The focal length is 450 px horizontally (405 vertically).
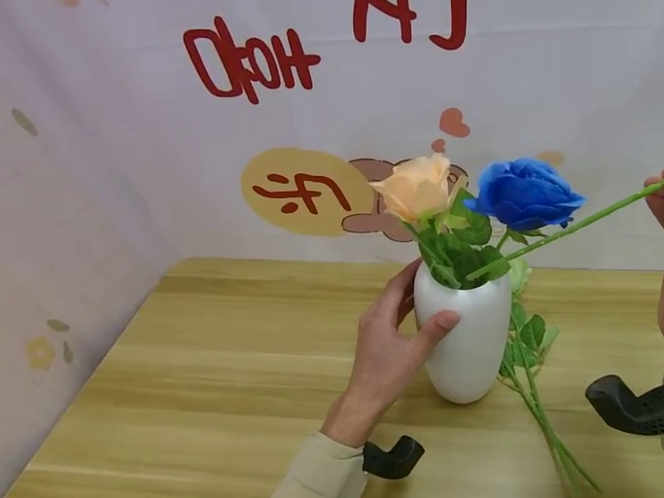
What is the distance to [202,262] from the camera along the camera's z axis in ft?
2.689

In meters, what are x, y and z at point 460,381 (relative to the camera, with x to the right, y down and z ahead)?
(0.134, 0.157, 0.468)

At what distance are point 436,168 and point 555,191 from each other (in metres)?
0.100

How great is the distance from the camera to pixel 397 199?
14.90 inches

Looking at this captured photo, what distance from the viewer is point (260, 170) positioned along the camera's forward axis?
64.3 cm

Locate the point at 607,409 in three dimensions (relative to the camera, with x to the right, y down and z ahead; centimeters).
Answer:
(17.8, 11.8, 27.0)

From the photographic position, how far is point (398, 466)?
1.358 feet

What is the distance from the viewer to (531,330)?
571 millimetres

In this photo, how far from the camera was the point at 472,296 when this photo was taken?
36.6 centimetres

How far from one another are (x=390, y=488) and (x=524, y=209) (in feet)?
1.204

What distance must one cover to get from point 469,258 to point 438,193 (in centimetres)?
8.6

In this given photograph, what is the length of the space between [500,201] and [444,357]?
190mm

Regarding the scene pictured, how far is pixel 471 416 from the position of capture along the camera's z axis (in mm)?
522

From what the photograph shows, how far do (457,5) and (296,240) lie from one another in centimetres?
42.8

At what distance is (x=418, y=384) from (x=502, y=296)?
0.234 meters

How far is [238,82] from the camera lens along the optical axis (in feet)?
1.745

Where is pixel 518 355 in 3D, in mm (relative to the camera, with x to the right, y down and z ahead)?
(240, 156, 561)

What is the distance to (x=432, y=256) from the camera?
39.0cm
